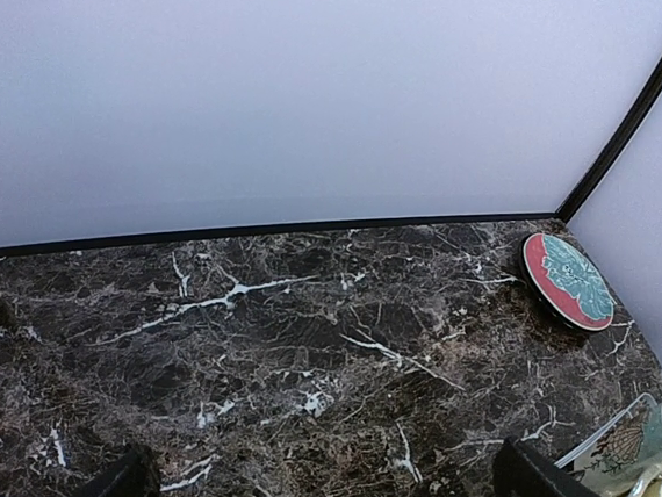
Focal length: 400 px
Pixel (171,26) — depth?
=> About 32.0 centimeters
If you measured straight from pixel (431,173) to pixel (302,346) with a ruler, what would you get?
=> About 34.6 centimeters
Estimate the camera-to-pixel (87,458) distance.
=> About 28.4 centimeters
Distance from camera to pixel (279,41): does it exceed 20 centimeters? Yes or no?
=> Yes
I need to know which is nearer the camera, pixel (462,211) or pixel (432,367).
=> Pixel (432,367)
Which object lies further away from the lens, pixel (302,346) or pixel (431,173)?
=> Pixel (431,173)
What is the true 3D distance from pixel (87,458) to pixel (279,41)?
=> About 45.2 centimeters
